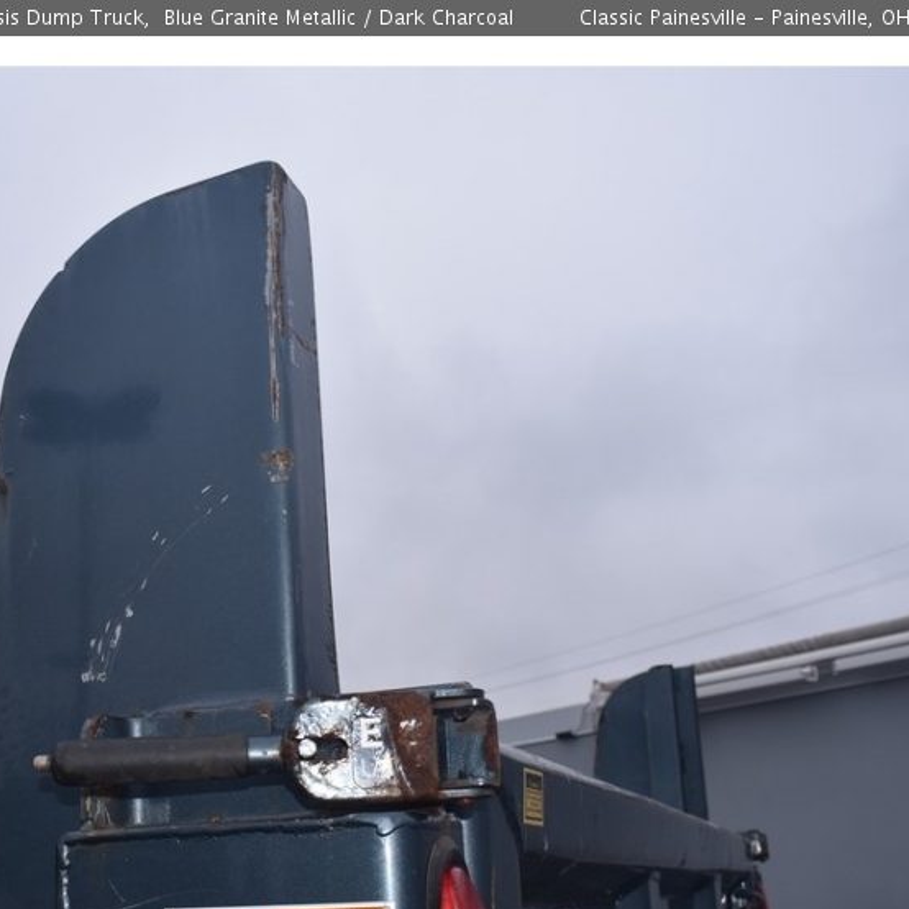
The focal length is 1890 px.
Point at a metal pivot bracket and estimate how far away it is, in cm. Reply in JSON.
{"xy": [320, 750], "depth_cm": 124.2}
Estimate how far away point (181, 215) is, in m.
1.45
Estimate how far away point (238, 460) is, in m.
1.35
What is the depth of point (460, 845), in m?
1.26
